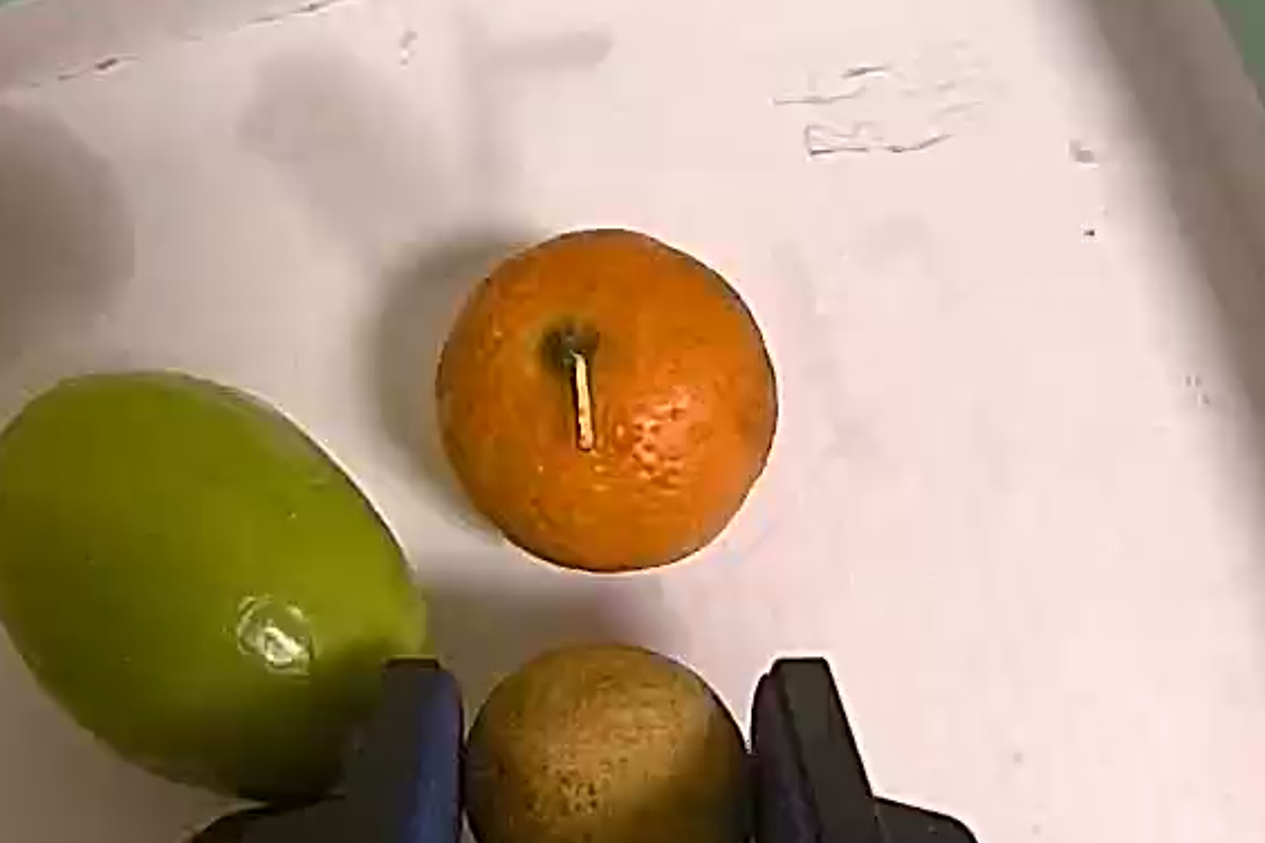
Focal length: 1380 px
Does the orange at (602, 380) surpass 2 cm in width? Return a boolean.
True
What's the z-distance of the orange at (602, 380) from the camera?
Depth: 5.2 in.
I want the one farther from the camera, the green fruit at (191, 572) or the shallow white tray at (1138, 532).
The shallow white tray, it's more distant.
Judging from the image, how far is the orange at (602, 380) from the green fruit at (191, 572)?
Roughly 1.7 in.
